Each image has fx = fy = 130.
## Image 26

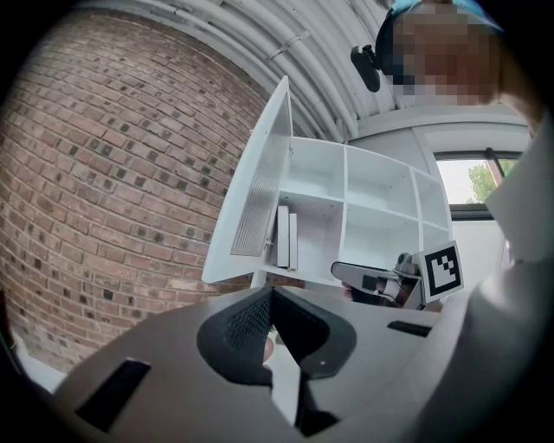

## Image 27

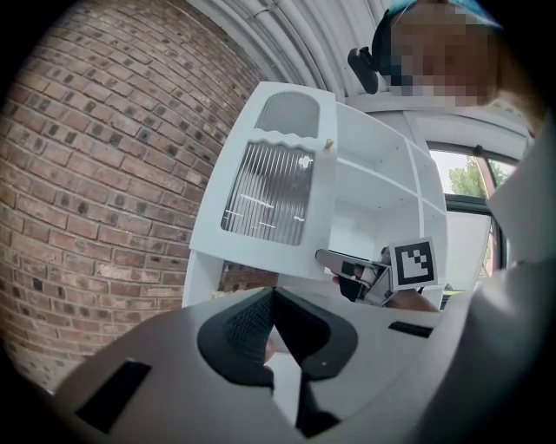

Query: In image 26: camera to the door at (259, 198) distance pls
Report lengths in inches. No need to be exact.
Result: I'd say 13 inches.
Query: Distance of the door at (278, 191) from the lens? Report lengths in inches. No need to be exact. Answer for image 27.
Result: That's 11 inches.
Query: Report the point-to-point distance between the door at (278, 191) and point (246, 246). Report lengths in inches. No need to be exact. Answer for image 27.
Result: Roughly 6 inches in a straight line.
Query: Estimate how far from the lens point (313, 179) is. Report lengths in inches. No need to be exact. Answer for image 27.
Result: Estimated at 11 inches.
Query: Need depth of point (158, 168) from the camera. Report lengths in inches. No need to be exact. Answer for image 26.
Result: 16 inches, roughly.
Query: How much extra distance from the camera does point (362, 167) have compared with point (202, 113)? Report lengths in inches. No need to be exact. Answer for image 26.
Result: Around 5 inches deeper.
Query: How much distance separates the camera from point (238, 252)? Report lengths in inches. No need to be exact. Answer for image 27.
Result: Its depth is about 10 inches.
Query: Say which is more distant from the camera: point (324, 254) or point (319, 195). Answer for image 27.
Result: Point (319, 195) is deeper.
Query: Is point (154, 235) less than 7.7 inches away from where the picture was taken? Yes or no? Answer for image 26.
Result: No.
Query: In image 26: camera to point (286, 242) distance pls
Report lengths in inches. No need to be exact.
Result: Depth: 21 inches.
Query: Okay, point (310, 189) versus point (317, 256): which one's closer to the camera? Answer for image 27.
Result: Point (317, 256) sits closer.
